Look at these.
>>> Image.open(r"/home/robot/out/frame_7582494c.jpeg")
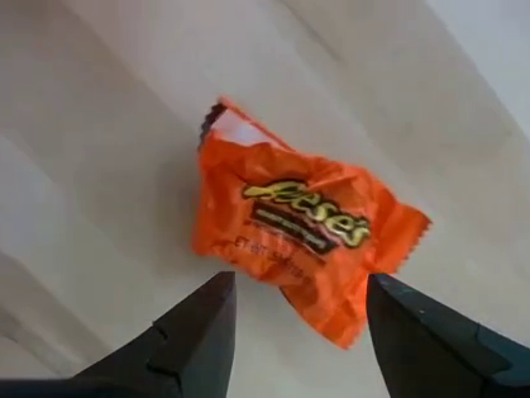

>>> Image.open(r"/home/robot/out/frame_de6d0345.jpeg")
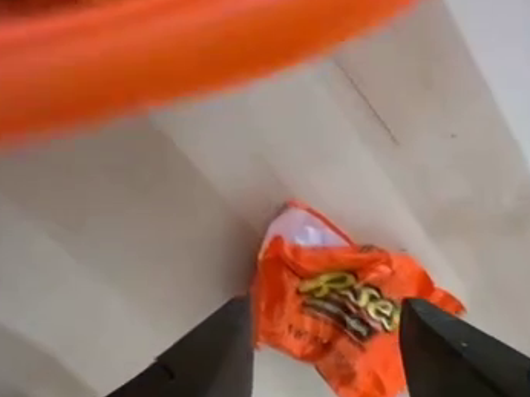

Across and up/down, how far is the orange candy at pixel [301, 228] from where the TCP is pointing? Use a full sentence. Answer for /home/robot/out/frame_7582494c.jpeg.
The in-plane displacement between the gripper axis and the orange candy at pixel [301, 228] amounts to 0.1 centimetres to the left and 0.9 centimetres up.
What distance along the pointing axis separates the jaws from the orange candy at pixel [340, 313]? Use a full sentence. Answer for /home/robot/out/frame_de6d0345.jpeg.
The gripper's remaining advance to be level with the orange candy at pixel [340, 313] is 4.5 centimetres.
